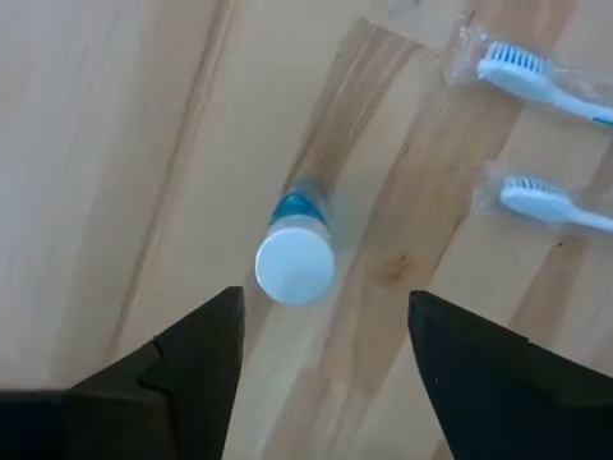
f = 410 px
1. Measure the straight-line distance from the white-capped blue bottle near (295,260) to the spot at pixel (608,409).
I get 77 mm.
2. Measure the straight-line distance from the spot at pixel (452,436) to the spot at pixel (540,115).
I get 159 mm.
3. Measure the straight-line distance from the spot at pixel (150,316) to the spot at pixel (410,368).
I get 140 mm.
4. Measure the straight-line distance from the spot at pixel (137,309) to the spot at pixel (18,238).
I get 71 mm.
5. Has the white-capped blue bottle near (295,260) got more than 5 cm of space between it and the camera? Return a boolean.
True
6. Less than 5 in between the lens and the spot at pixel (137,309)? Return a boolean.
False
